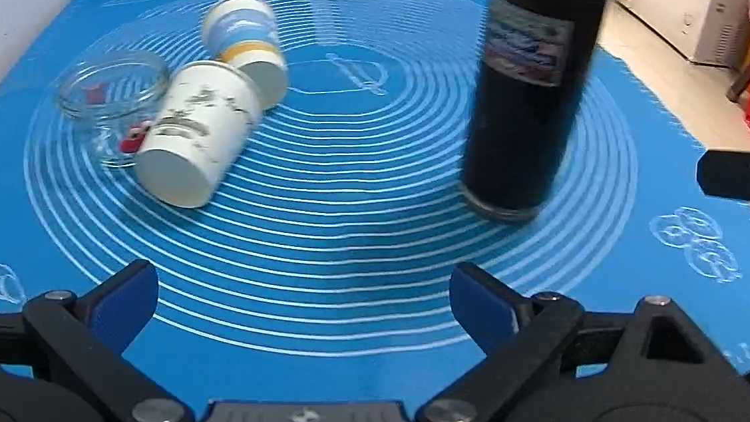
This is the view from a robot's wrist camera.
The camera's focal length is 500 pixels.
the white patterned cup at column 210, row 112 major axis length = 10 centimetres
the white patterned cup at column 210, row 112 depth estimate = 30 centimetres
width of the white patterned cup at column 210, row 112 = 6 centimetres
